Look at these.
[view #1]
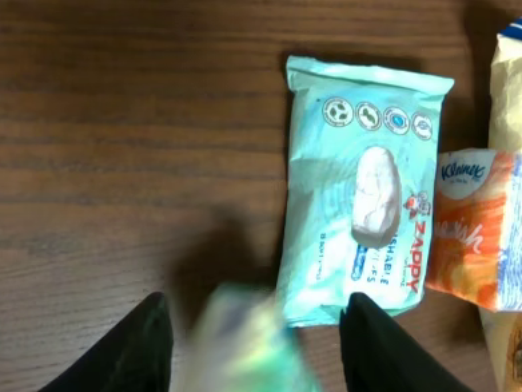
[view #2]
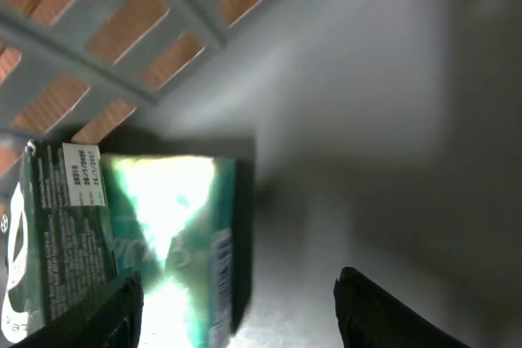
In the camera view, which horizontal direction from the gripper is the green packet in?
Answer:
Left.
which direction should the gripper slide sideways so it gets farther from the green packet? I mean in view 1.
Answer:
Left.
